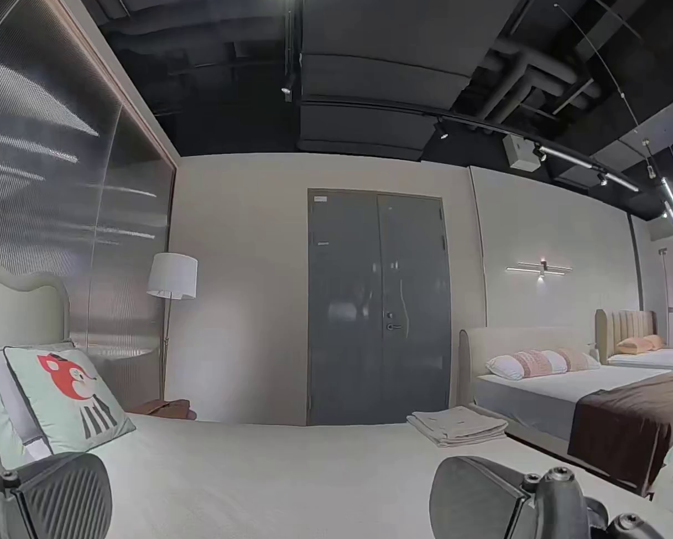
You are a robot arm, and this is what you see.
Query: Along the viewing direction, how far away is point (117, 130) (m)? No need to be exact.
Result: 1.76 meters.
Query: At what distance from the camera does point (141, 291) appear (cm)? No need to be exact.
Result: 218 centimeters.
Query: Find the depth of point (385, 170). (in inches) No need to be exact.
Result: 130 inches.
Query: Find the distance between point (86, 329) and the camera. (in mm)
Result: 1397 millimeters.
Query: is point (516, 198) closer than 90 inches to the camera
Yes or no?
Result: No.
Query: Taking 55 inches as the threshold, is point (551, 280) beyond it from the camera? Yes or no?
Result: Yes.
